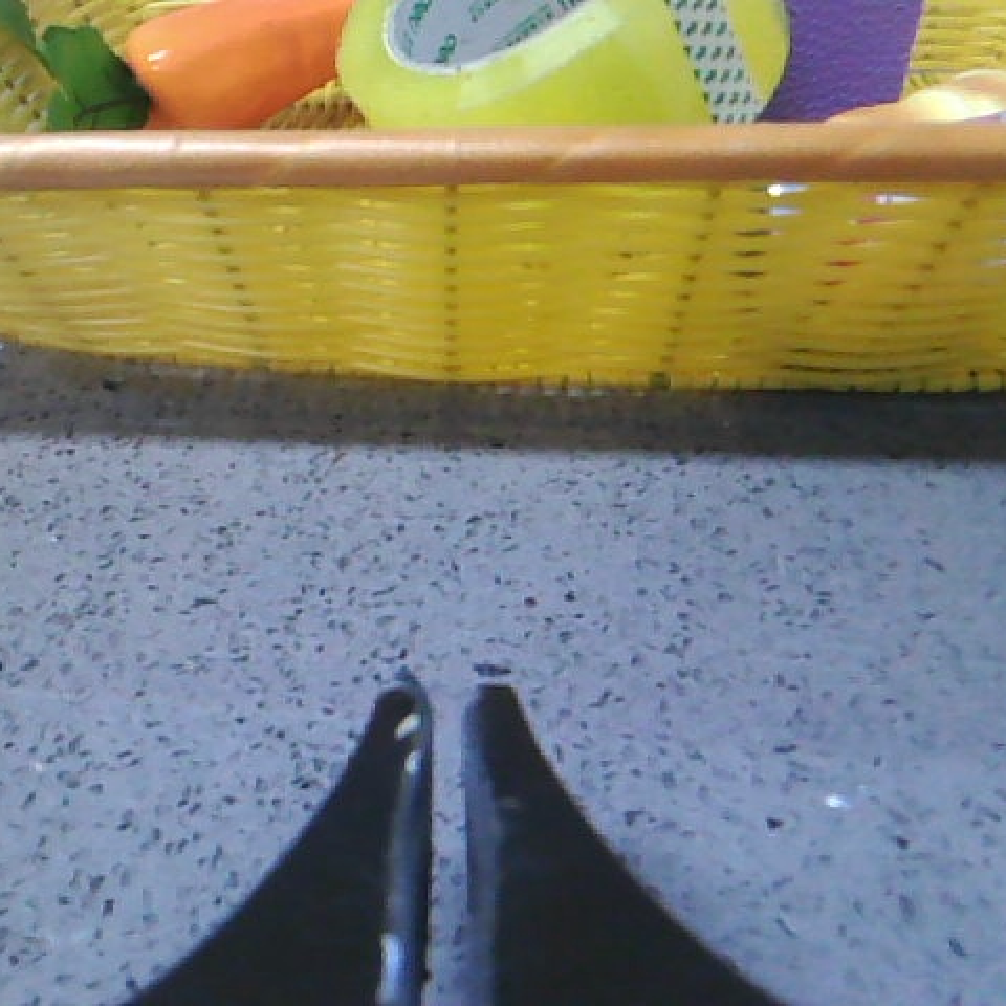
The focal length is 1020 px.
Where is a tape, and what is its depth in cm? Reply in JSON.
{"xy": [543, 51], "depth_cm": 23.4}
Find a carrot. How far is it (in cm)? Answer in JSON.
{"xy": [229, 51], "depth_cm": 32.9}
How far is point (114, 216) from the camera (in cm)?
19.3
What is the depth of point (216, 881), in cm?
15.4
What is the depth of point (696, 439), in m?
0.23
